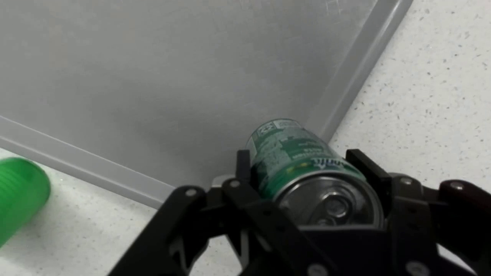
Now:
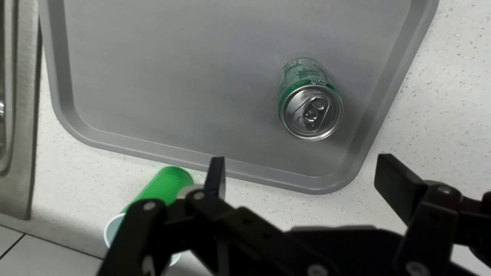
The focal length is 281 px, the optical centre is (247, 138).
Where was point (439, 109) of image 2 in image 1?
[397, 141]
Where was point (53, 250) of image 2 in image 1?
out of view
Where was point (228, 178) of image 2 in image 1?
[106, 190]
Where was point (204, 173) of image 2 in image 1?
[67, 176]
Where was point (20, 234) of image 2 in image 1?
out of view
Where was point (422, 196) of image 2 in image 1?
on the gripper
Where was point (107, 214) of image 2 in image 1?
out of view
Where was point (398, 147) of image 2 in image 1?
hidden
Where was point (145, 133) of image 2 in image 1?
out of view
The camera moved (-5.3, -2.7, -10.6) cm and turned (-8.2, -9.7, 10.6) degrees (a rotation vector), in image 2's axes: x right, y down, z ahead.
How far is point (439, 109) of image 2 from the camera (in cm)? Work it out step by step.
Same point in image 1: (397, 141)
Lens distortion: small
Without the rotation = (397, 141) rotated by (8.2, 9.7, -10.6) degrees = (462, 62)
Disparity in y = 62 − 109 = -47 px
Pixels from centre = 62 − 138 = -76 px
Depth = (focal length × move down − pixels from centre × move ahead) / disparity = (281 × (-2.7) − (-76) × (-10.6)) / (-47) = (-758.7 − 805.6) / (-47) = -1564.3 / (-47) = 33.3 cm
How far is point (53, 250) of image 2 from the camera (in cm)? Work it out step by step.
Same point in image 1: out of view, so can't triangulate
Depth ≈ 50.9 cm
